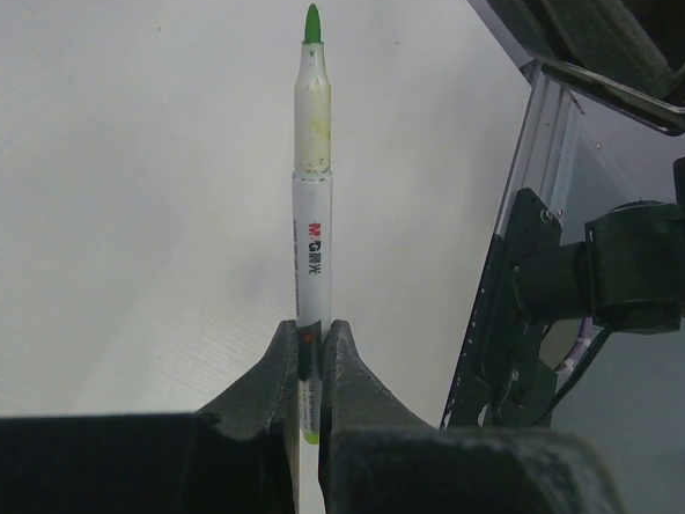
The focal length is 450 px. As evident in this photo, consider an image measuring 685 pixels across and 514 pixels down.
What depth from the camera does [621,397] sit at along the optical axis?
0.52 m

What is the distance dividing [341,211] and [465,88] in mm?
212

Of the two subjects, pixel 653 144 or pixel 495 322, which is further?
pixel 653 144

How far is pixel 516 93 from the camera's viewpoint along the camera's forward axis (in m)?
0.49

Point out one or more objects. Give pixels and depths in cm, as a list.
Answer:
- green-tipped pen (311, 195): 10.9 cm

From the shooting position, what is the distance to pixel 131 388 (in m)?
0.21

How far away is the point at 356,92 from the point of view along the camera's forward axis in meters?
0.34

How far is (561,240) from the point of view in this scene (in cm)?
47.7

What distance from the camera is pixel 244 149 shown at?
0.27 meters

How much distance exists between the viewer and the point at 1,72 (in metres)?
0.20

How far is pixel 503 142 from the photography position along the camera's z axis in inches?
17.76

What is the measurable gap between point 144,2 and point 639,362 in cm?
63.7

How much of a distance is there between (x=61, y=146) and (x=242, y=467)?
0.22 m

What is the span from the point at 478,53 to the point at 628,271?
0.876ft

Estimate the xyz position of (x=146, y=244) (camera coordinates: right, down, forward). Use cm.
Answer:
(-9.8, -0.6, 22.4)

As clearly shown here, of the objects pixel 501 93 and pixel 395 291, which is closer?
pixel 395 291

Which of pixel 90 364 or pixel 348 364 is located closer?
pixel 348 364

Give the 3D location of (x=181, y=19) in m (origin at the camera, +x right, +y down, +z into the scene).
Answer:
(-0.094, -0.138, 0.258)
